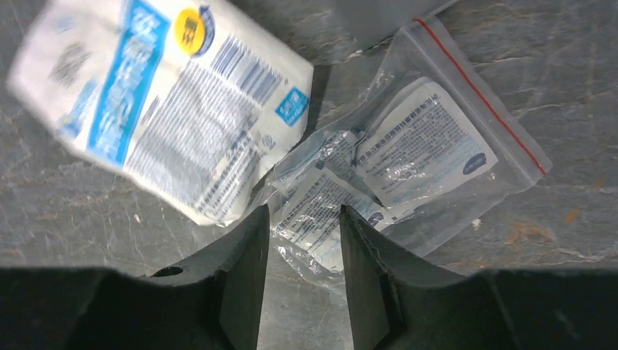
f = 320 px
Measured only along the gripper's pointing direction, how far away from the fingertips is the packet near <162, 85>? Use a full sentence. Moving straight along its axis, the tool tip reaches the level of the packet near <162, 85> after 3.6 centimeters.
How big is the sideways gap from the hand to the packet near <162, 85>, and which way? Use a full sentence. Centering the tool tip on the packet near <162, 85> calls for a sideways translation of 6.2 centimeters to the left.
